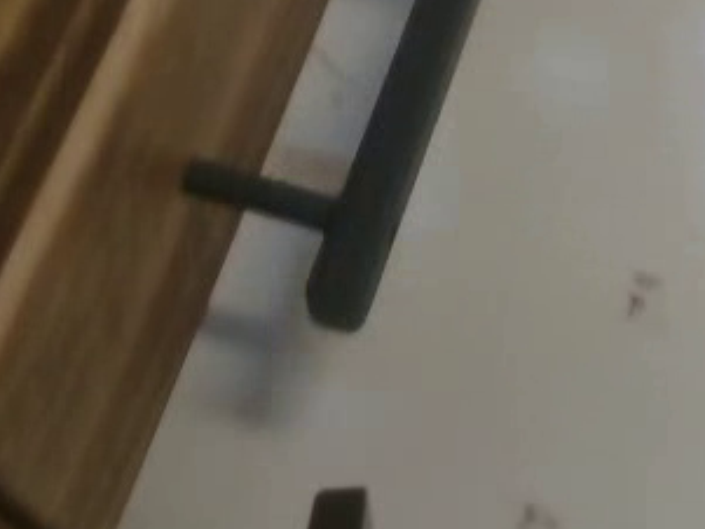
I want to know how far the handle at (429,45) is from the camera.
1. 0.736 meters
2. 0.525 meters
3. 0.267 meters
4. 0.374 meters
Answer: 4.
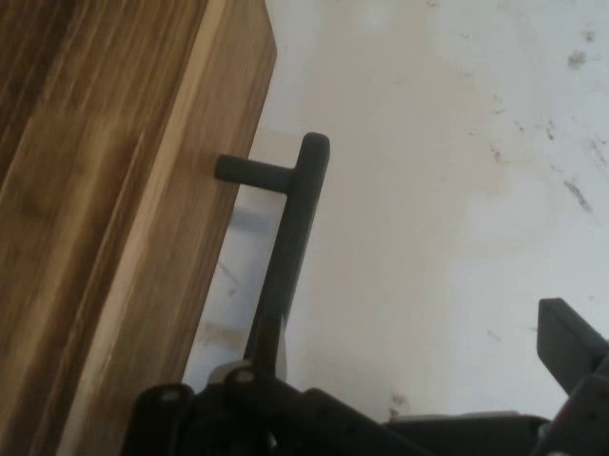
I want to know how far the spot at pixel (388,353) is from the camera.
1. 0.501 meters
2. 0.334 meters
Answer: 2.
